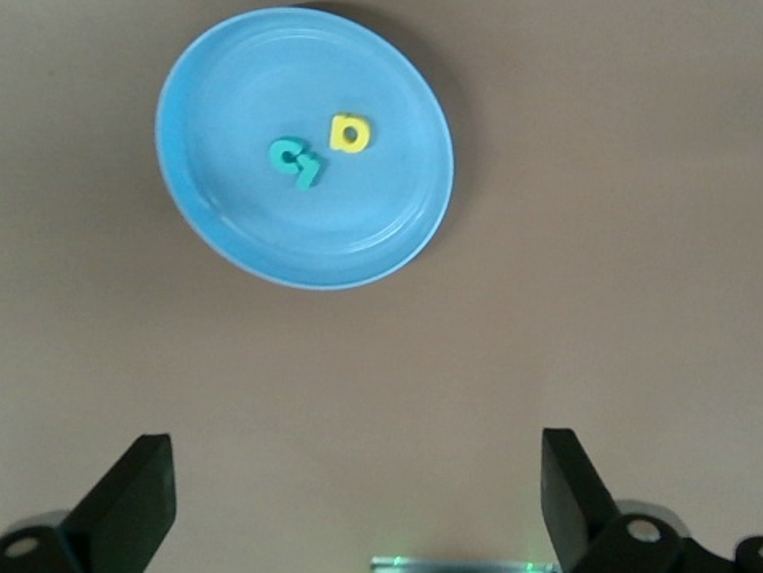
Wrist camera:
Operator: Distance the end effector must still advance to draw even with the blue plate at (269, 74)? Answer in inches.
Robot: About 9.8 in along the axis.
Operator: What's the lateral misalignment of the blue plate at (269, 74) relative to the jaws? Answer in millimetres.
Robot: Estimate: 75 mm left.
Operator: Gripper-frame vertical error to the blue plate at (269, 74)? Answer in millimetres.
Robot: You'd move 128 mm up.
